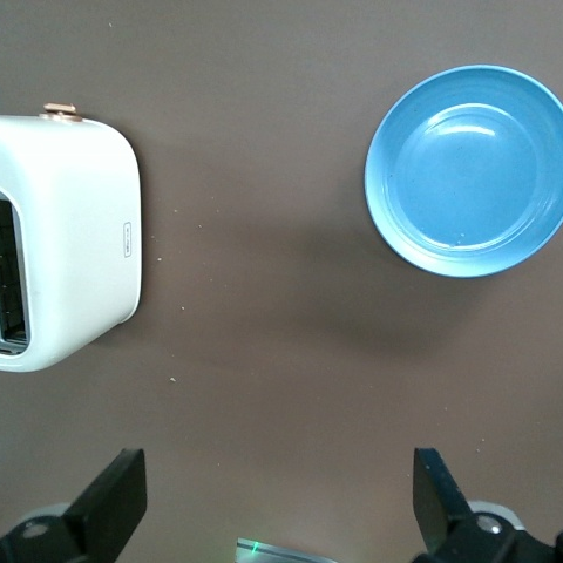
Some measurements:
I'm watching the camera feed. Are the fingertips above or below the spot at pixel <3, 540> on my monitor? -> above
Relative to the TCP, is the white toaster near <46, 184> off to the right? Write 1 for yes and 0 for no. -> 0
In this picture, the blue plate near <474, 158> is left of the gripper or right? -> right
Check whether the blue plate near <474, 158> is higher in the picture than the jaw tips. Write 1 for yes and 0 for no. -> 1
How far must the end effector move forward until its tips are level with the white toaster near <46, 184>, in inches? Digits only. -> 8.2
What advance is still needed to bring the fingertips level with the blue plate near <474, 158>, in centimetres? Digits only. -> 29.8
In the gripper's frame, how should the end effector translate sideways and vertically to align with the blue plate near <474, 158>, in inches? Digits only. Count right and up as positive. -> [6.8, 6.4]
